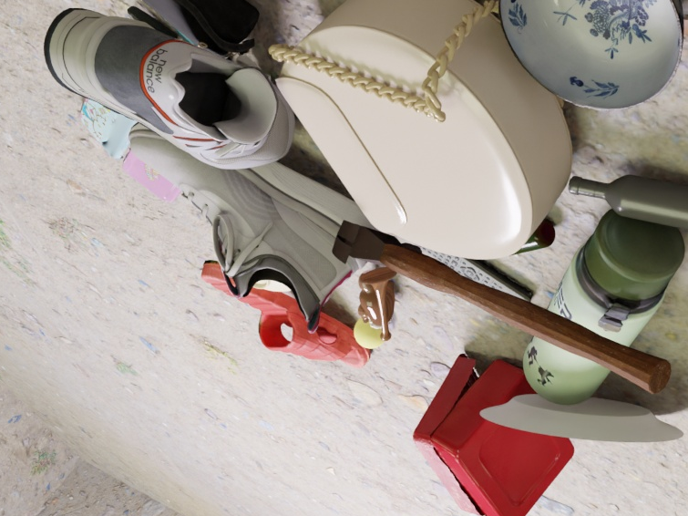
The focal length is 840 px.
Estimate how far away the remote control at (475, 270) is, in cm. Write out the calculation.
Opposite edges: (418, 247), (533, 293)
True span across the line of sight ≈ 11.8 cm
Apparent span = sqrt((533 - 418)^2 + (293 - 247)^2) = 124 px
Depth = focal length * true span / apparent span = 840 * 11.8 / 124 = 79.9 cm
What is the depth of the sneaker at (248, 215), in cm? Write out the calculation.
Opposite edges: (129, 153), (359, 267)
True span across the line of sight ≈ 24.4 cm
Apparent span = sqrt((359 - 129)^2 + (267 - 153)^2) = 257 px
Depth = focal length * true span / apparent span = 840 * 24.4 / 257 = 79.8 cm
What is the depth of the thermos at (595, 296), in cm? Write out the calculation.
Opposite edges: (649, 222), (554, 403)
True span across the line of sight ≈ 16.7 cm
Apparent span = sqrt((649 - 554)^2 + (403 - 222)^2) = 204 px
Depth = focal length * true span / apparent span = 840 * 16.7 / 204 = 68.8 cm
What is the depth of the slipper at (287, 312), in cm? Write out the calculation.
Opposite edges: (201, 277), (368, 361)
True span across the line of sight ≈ 22.8 cm
Apparent span = sqrt((368 - 201)^2 + (361 - 277)^2) = 187 px
Depth = focal length * true span / apparent span = 840 * 22.8 / 187 = 102.4 cm
